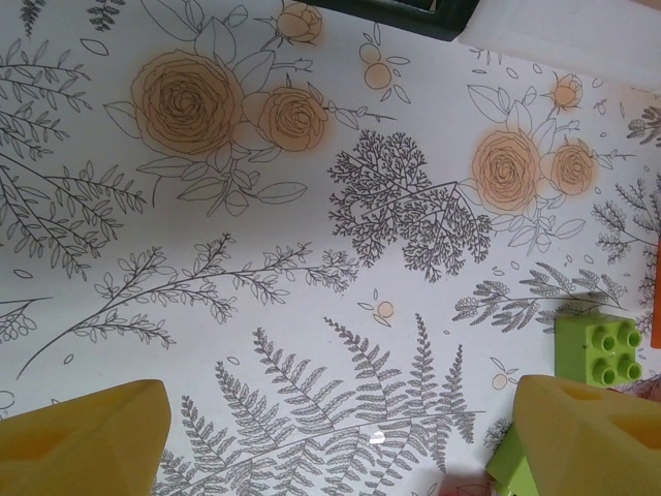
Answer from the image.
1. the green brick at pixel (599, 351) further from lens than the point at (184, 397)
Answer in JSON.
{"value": true}
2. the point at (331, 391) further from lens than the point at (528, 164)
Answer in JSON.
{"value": false}
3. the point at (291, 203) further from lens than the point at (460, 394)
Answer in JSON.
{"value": false}
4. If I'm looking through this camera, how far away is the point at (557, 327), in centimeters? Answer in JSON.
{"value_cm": 20.6}
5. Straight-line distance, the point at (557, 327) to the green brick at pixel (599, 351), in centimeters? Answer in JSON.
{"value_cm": 2.1}
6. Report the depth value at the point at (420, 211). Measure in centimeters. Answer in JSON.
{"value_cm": 18.3}
